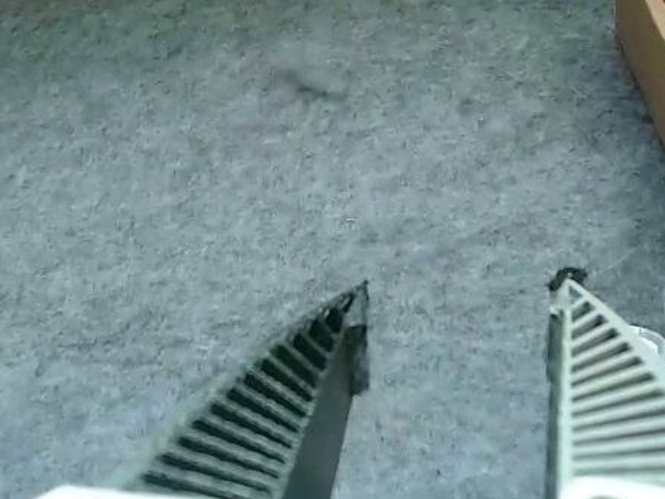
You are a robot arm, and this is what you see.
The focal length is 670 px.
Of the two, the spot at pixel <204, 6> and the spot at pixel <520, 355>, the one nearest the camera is the spot at pixel <520, 355>.
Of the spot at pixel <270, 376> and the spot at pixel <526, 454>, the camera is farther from the spot at pixel <526, 454>.
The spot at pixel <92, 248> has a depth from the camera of 268 millimetres.
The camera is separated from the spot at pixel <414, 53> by 273 millimetres.
